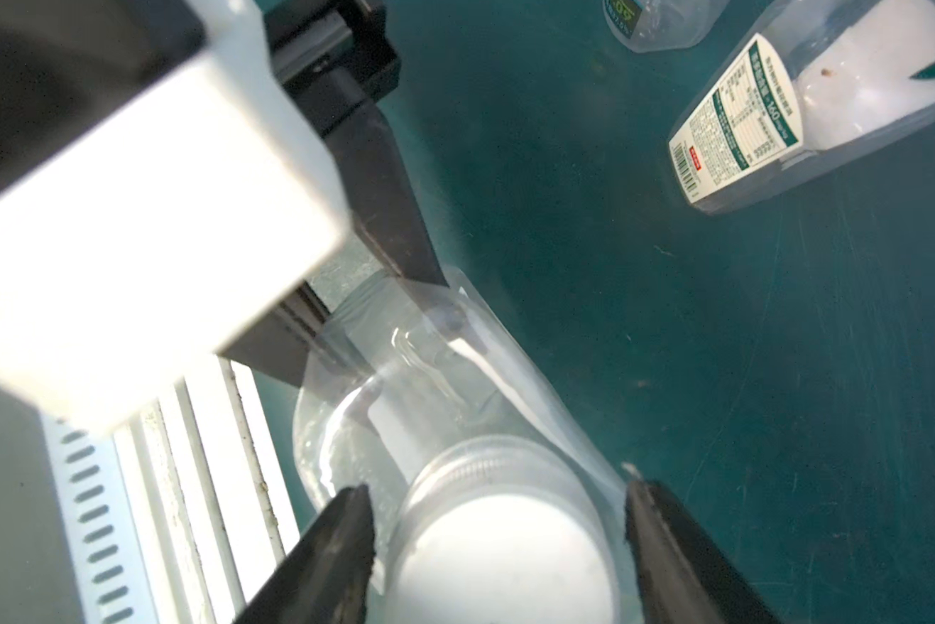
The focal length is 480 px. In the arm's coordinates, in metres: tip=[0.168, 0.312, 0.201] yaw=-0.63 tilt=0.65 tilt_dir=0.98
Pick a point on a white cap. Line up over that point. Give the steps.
White cap: pixel (502, 588)
Going straight down, the gripper lands at: (494, 515)
Error right in the picture ≈ 0.002 m
Error up in the picture ≈ -0.005 m
Picture right, in the arm's axes = (cos(yaw), sin(yaw)) = (cos(-0.63), sin(-0.63)) = (0.808, -0.589)
Picture up, in the arm's axes = (-sin(yaw), cos(yaw)) = (0.589, 0.808)
Move = error right × picture right + error up × picture up = 0.002 × (0.808, -0.589) + (-0.005) × (0.589, 0.808) = (-0.001, -0.005) m
Target = tip + move = (0.168, 0.312) + (-0.001, -0.005) = (0.167, 0.307) m
Distance to move = √((-0.001)² + (-0.005)²) = 0.005 m
Lined up already (within 0.02 m)? 0.005 < 0.02, so yes
